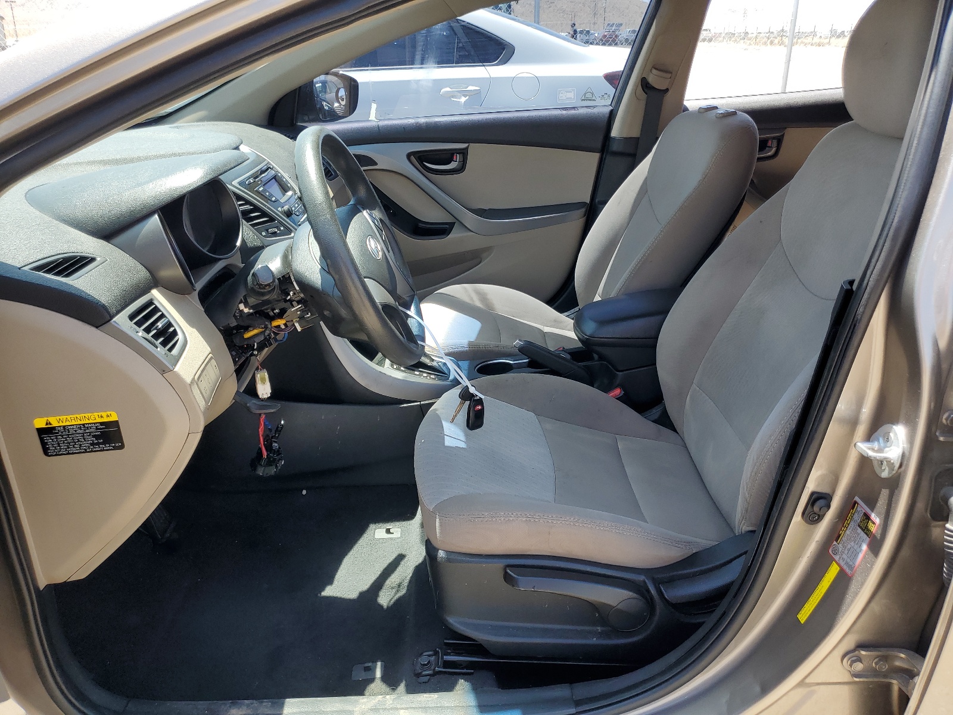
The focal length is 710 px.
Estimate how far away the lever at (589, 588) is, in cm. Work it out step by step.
Edges: (507, 567), (643, 623)
Real size ≈ 20.3 cm
Size in pixels = √((643 - 507)² + (623 - 567)²) = 147 px
Distance = focal length × real size / size in pixels = 710 × 20.3 / 147 = 98.0 cm
